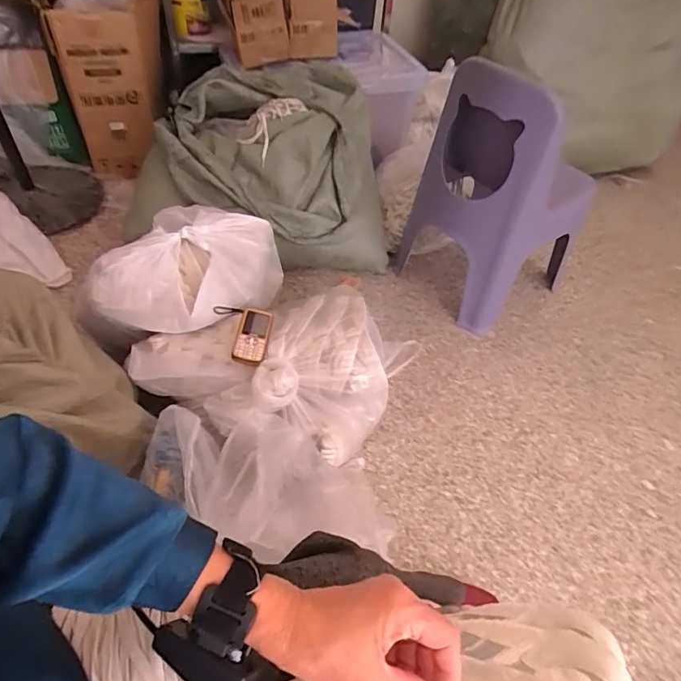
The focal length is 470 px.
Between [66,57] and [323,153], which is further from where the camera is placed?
[66,57]

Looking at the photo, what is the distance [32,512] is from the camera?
0.275 metres

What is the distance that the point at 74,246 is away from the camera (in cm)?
139.1

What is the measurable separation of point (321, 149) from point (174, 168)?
36.7 centimetres

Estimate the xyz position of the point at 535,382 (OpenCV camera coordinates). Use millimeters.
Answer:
(472, 103, 1141)

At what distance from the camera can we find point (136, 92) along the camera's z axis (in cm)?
140.6

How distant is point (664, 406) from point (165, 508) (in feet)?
3.923

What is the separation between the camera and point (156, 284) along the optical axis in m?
0.846

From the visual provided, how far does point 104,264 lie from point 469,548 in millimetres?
842

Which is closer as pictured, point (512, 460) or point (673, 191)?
point (512, 460)

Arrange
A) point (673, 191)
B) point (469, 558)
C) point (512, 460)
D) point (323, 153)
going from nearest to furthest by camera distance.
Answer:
point (469, 558) → point (512, 460) → point (323, 153) → point (673, 191)

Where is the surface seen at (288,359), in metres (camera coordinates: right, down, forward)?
(-0.094, 0.034, 0.848)

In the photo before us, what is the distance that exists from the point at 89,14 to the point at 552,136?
1318 millimetres

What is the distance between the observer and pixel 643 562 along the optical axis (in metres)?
0.870

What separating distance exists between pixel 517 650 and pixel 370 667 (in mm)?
188

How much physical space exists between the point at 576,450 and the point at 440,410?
29.9cm

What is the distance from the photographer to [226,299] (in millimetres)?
863

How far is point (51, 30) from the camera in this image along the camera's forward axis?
131.7cm

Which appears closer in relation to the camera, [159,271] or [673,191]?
[159,271]

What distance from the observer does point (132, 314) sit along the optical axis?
83.7 cm

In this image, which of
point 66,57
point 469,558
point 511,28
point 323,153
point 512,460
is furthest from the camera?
point 511,28

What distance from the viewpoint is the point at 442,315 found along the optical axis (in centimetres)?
126.7

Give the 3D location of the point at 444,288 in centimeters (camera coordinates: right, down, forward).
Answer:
(29.9, -14.9, 136.8)
